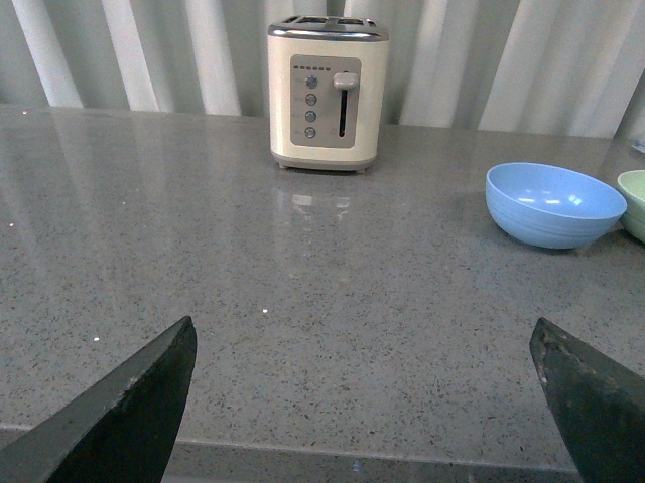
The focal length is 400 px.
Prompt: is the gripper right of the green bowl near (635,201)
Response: no

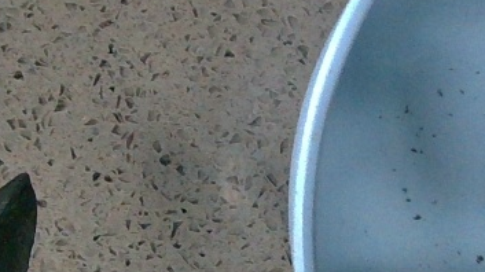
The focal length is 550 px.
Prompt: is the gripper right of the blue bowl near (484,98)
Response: no

